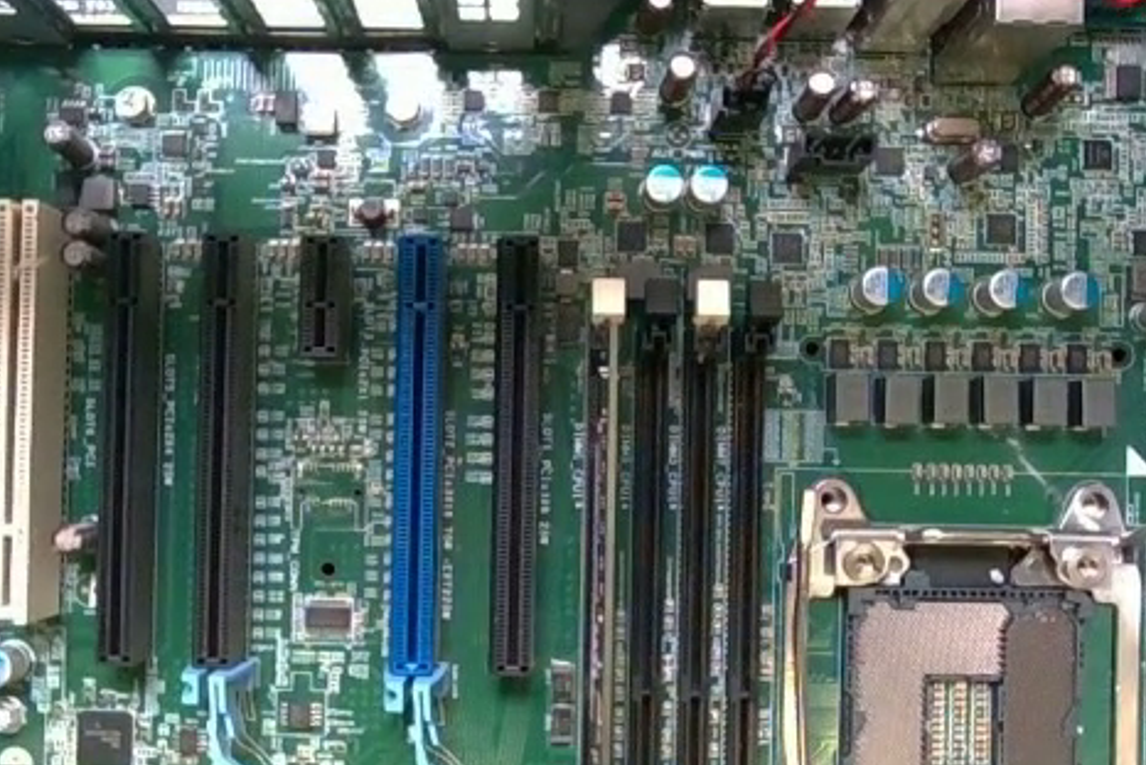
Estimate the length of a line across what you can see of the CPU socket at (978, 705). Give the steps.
Actual size ≈ 7.8 cm
Opposite edges: (783, 702), (1139, 708)
Apparent size = √((1139 - 783)² + (708 - 702)²) = 356 px
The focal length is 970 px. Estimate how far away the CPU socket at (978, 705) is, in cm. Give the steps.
Distance = focal length · actual size / apparent size = 970 · 7.8 / 356 = 21.3 cm
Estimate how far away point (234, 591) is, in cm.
20.5
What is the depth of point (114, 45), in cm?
21.2
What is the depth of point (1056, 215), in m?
0.210
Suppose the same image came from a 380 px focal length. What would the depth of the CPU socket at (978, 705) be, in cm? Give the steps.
Distance = focal length · actual size / apparent size = 380 · 7.8 / 356 = 8.3 cm
